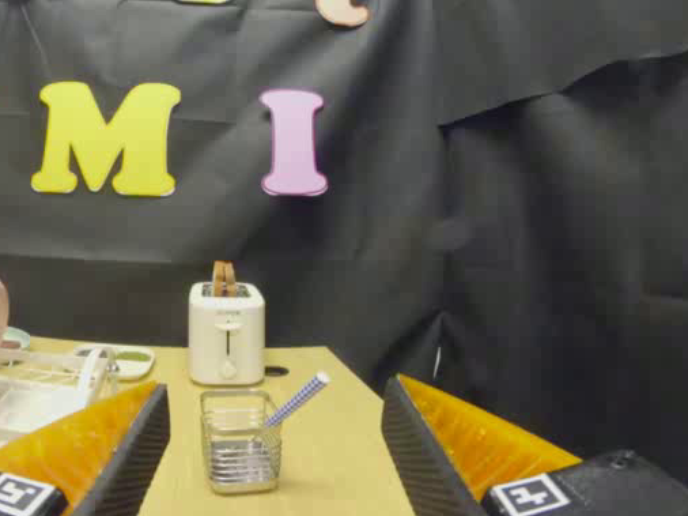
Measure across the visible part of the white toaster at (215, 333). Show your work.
Actual size ~ 11.5 cm
Edge pixels: (189, 333), (263, 333)
Size in pixels = 263 - 189 = 74 px
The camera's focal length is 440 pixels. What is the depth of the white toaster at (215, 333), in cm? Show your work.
Depth = focal length * actual size / size in pixels = 440 * 11.5 / 74 = 68.4 cm
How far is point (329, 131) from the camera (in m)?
1.099
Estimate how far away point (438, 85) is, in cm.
115.6
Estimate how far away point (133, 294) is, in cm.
96.7
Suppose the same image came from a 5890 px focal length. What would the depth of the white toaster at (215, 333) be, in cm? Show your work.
Depth = focal length * actual size / size in pixels = 5890 * 11.5 / 74 = 915.3 cm
